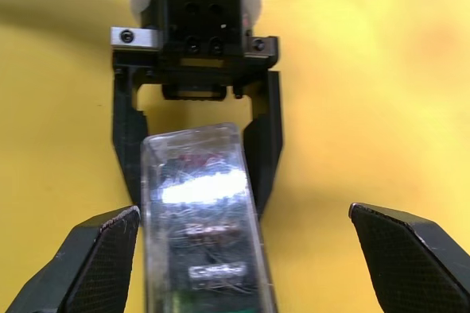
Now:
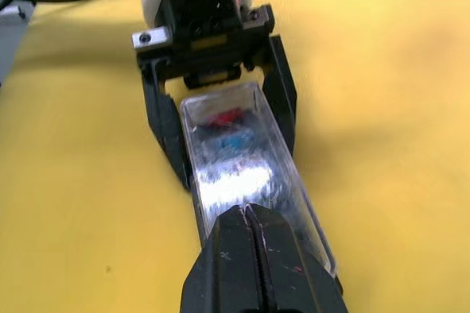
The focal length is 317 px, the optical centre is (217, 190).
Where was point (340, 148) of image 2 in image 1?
[311, 208]
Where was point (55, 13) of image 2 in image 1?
out of view
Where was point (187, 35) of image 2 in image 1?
[180, 50]
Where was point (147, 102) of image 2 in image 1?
[116, 113]
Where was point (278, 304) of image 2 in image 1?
on the gripper
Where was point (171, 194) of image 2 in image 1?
hidden
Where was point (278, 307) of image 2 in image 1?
on the gripper
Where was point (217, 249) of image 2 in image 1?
on the gripper
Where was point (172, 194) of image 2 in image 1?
hidden
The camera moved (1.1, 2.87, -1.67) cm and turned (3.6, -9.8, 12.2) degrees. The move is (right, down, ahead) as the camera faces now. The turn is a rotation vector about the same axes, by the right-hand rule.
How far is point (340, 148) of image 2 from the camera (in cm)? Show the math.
In image 1: (311, 208)
Lens distortion: small
Corrected for the turn = (311, 208) rotated by (-3.6, 9.8, -12.2) degrees = (378, 202)
Parallax in y = 202 − 148 = 54 px
Pixels from centre = 202 − 190 = 12 px
Depth = (focal length × move down − pixels from centre × move ahead) ÷ parallax = (317 × 2.87 − 12 × (-1.67)) ÷ 54 = (909.79 − (-20.04)) ÷ 54 = 929.83 ÷ 54 = 17.2 cm
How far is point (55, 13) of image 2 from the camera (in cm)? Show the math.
In image 1: out of view, so can't triangulate
Estimated depth ≈ 29.9 cm
